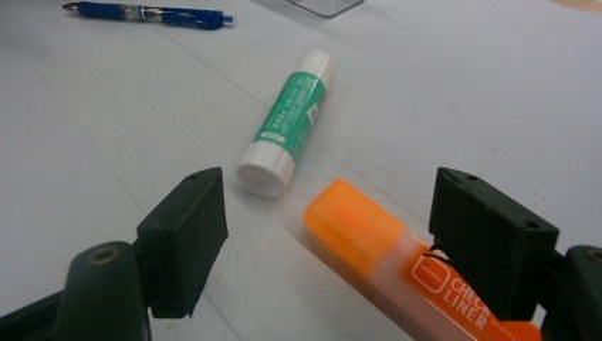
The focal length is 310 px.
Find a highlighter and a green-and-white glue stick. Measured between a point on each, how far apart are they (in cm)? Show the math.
Highlighter: at (368, 235), depth ≈ 12.2 cm
Green-and-white glue stick: at (291, 121), depth ≈ 15.3 cm
Difference in the image plane ≈ 5.9 cm
Depth difference = 15.3 − 12.2 = 3.1 cm
Straight-line distance = √(difference in the image plane² + depth difference²) = √(5.9² + 3.1²) = 6.7 cm
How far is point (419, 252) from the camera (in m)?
0.118
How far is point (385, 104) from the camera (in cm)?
20.0
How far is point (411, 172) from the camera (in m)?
0.166
